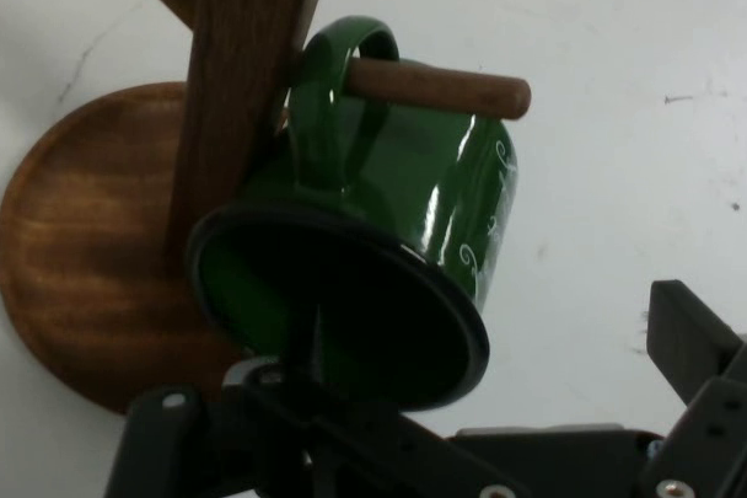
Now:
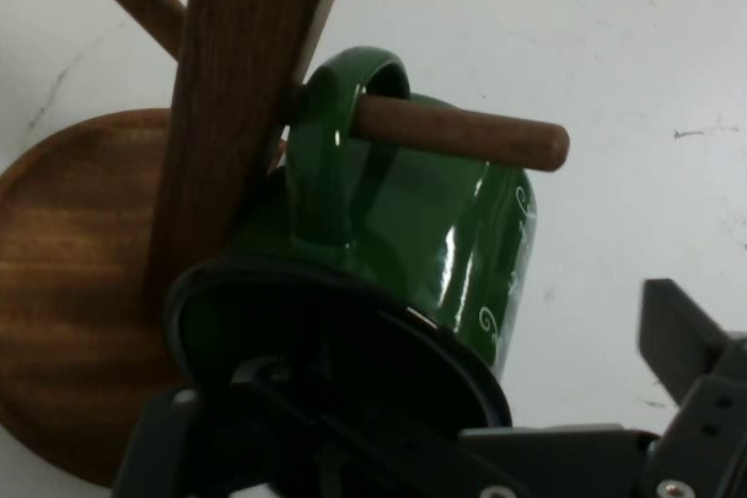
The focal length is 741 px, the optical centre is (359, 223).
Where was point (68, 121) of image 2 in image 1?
[93, 95]
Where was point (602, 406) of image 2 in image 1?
[591, 353]
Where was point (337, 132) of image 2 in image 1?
[331, 90]
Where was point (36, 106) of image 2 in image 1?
[63, 82]
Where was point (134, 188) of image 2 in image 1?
[155, 155]
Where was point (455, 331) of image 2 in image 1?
[439, 264]
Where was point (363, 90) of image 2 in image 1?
[354, 54]
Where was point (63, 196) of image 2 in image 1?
[91, 162]
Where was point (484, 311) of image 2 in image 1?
[464, 247]
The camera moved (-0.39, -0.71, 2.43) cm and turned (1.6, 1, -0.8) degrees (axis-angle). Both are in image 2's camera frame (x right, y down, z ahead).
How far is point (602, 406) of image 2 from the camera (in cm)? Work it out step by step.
Match in image 1: (591, 353)
Lens distortion: small
With the camera's turn undone = (591, 353) rotated by (-1.6, -1, 0.8) degrees = (576, 377)
Shift in y = 377 - 406 = -29 px
Pixels from centre = 377 - 223 = 154 px
Depth = (focal length · move down - pixels from centre · move ahead) / shift = (741 · (-0.71) - 154 · 2.43) / (-29) = (-526.11 - 374.22) / (-29) = -900.33 / (-29) = 31.0 cm
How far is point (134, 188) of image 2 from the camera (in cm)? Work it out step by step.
Match in image 1: (155, 155)
Lens distortion: small
With the camera's turn undone = (155, 155) rotated by (-1.6, -1, 0.8) degrees = (142, 173)
Shift in y = 173 - 188 = -15 px
Pixels from centre = 173 - 223 = -50 px
Depth = (focal length · move down - pixels from centre · move ahead) / shift = (741 · (-0.71) - (-50) · 2.43) / (-15) = (-526.11 - (-121.5)) / (-15) = -404.61 / (-15) = 27.0 cm
